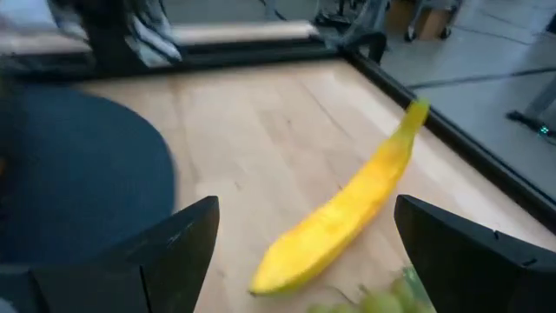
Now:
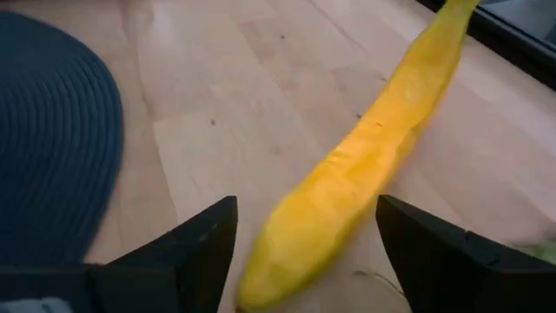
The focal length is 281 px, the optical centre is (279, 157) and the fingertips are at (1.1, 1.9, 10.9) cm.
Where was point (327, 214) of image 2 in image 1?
[310, 247]
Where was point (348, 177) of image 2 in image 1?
[327, 227]
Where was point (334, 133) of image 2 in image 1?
[320, 198]
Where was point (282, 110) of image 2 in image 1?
[286, 179]
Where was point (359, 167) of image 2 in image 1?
[335, 222]
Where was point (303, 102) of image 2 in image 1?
[301, 173]
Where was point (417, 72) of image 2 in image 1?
[379, 167]
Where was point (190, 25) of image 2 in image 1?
[222, 109]
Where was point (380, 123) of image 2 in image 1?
[352, 196]
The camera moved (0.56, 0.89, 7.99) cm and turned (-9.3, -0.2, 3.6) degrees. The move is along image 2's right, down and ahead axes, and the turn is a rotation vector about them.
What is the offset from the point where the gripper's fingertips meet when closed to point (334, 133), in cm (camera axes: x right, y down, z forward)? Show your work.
Same point in image 1: (320, 198)
Lens distortion: small, but the shift is too small to rely on once the turn is undone
Estimated depth ≈ 18.1 cm
Right of the camera = (x - centre x) · depth / focal length = (334 - 279) · 18.1 / 281 = 3.5 cm
Down from the camera = (y - centre y) · depth / focal length = (133 - 157) · 18.1 / 281 = -1.5 cm
Offset = (right, down, depth) - fingertips = (3.5, -1.5, 18.1) - (1.1, 1.9, 10.9) = (2.4, -3.4, 7.2) cm
If I closed now, would that point be between the fingertips? no
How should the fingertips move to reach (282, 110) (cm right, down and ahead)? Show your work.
Same point in image 1: (286, 179)
Lens distortion: small
Without the rotation = (286, 179) rotated by (9.3, 0.2, -3.6) degrees = (287, 133)
Parallax in y = 133 - 110 = 23 px
Pixels from centre = 133 - 157 = -24 px
Depth = (focal length · move down - pixels from centre · move ahead) / parallax = (281 · 0.89 - (-24) · 7.99) / 23 = (250.09 - (-191.76)) / 23 = 441.85 / 23 = 19.2 cm
Right of the camera = (x - centre x) · depth / focal length = (282 - 279) · 19.2 / 281 = 0.2 cm
Down from the camera = (y - centre y) · depth / focal length = (110 - 157) · 19.2 / 281 = -3.2 cm
Offset = (right, down, depth) - fingertips = (0.2, -3.2, 19.2) - (1.1, 1.9, 10.9) = (-0.9, -5.1, 8.3) cm
If I closed now, would that point be between the fingertips? no
